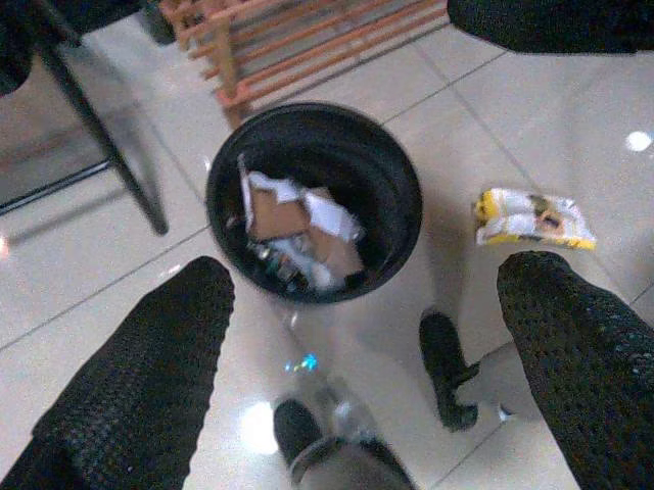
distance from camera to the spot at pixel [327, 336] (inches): 26.6
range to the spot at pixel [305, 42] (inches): 31.7
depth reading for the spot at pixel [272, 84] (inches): 28.2
